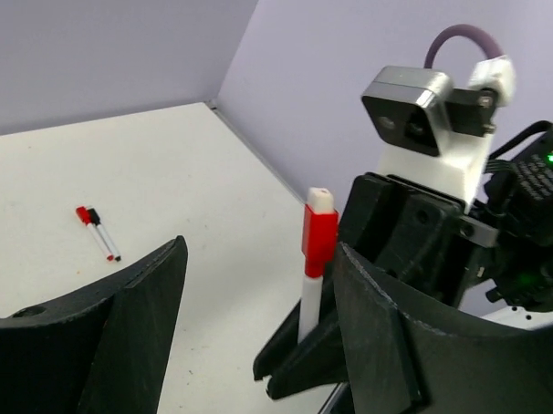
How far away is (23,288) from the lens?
1.582 ft

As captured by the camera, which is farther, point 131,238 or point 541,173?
point 131,238

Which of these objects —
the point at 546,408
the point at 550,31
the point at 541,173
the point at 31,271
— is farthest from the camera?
the point at 550,31

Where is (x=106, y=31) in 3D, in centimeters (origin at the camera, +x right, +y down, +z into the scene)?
(-29.8, -30.8, 61.8)

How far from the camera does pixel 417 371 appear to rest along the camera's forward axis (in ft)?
0.206

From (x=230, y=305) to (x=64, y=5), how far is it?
0.543 m

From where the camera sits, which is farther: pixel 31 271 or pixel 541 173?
pixel 31 271

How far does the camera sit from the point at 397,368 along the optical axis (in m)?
0.072

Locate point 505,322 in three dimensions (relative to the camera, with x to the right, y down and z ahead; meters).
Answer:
(0.317, 0.160, 0.492)

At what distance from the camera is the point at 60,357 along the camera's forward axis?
0.205ft

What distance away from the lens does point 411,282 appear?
178 millimetres

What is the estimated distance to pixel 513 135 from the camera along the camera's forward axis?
63.0 centimetres

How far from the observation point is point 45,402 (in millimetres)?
63

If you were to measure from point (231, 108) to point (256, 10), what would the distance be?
0.259 metres

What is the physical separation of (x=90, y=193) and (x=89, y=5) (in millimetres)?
306

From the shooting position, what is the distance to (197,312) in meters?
0.583

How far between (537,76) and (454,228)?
0.579 metres

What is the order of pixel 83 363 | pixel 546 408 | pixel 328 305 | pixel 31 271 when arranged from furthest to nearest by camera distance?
pixel 31 271, pixel 328 305, pixel 83 363, pixel 546 408

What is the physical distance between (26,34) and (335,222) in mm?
610

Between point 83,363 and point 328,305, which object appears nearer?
point 83,363

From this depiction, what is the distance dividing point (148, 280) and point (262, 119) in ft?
2.889

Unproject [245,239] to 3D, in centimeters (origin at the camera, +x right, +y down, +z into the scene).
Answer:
(-6.4, 6.6, 72.9)

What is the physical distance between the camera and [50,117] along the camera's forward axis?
0.667 m
